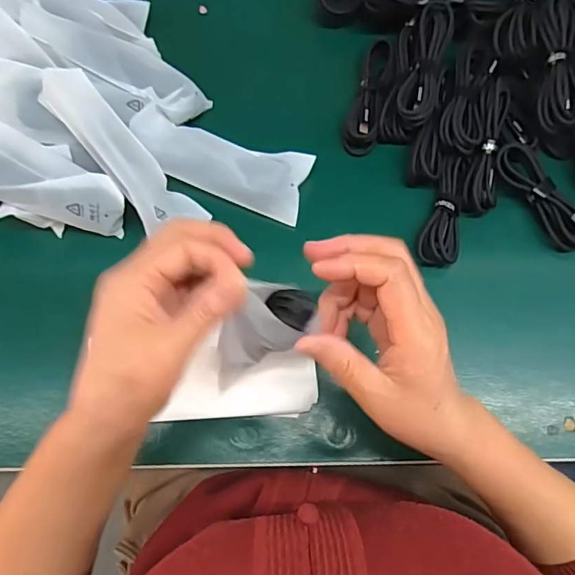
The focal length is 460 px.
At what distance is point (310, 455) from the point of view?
1.204 ft

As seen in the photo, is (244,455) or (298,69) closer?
(244,455)

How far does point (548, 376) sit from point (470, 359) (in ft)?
0.23

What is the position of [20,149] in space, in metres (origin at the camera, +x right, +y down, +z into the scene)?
(-0.209, -0.105, 0.398)

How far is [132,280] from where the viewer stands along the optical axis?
0.26m

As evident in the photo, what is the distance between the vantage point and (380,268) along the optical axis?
0.24 meters

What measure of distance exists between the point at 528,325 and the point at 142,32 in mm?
437

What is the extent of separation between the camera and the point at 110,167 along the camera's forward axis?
395 mm

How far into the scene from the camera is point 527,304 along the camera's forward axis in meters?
0.40

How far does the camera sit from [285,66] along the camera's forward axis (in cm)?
49.8

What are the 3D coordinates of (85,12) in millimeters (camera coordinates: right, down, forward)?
(-172, -234, 446)

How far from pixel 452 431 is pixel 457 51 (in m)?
0.35

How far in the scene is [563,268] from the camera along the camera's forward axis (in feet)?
1.35

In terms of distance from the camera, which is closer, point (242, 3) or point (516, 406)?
point (516, 406)

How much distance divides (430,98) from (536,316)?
8.47 inches

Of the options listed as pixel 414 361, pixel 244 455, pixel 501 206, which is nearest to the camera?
pixel 414 361

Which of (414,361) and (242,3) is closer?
(414,361)

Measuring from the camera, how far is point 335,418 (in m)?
0.38

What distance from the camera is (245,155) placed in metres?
0.42

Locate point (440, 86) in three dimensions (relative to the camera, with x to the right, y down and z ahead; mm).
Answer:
(141, -178, 433)

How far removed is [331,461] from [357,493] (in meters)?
0.03

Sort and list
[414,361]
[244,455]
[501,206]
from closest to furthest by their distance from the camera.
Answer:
[414,361] → [244,455] → [501,206]

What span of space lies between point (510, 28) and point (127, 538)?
23.20 inches
